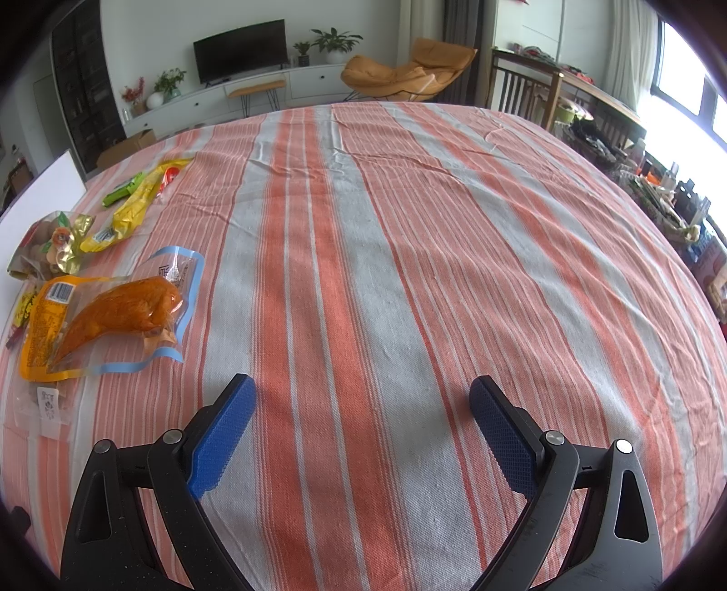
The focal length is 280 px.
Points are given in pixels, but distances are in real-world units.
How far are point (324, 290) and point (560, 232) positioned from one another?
0.620 feet

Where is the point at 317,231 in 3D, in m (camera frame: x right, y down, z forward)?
(-0.027, -0.045, 0.175)

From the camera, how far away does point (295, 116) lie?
13.52 inches

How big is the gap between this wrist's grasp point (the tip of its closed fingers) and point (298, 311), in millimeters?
46

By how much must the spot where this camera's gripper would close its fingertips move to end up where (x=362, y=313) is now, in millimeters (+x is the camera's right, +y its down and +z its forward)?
(1, -31, 8)

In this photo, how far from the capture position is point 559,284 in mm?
146

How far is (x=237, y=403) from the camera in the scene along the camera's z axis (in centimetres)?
9.1

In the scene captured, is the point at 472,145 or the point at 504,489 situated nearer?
the point at 504,489

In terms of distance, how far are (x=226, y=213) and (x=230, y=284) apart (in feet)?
0.255

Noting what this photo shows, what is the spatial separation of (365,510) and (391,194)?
19.8 cm

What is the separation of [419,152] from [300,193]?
13.4 centimetres

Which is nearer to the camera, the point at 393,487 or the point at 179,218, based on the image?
the point at 393,487

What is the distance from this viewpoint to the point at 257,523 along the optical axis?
78 mm

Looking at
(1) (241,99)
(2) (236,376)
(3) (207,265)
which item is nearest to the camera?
(2) (236,376)

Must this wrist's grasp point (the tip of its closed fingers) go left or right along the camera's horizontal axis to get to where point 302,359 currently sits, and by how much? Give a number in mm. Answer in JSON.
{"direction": "left", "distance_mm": 27}

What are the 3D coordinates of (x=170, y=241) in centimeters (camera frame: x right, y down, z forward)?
(-14.6, -4.6, 17.8)

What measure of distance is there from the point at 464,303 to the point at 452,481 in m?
0.088

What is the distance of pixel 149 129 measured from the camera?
173.8 cm

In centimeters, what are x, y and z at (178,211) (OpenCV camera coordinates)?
(-16.0, -8.0, 20.2)

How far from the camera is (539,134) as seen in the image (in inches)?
13.95

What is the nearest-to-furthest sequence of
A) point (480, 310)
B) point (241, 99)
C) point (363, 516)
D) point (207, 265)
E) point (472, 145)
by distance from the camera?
point (363, 516), point (480, 310), point (207, 265), point (472, 145), point (241, 99)

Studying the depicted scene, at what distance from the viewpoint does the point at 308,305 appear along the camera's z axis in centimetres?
14.0

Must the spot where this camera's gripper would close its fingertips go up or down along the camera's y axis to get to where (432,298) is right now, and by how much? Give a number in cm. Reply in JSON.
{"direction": "up", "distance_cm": 3.8}

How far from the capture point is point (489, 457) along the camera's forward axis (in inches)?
3.66

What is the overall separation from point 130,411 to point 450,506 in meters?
0.156

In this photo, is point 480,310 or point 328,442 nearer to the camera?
point 328,442

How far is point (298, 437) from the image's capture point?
0.102 m
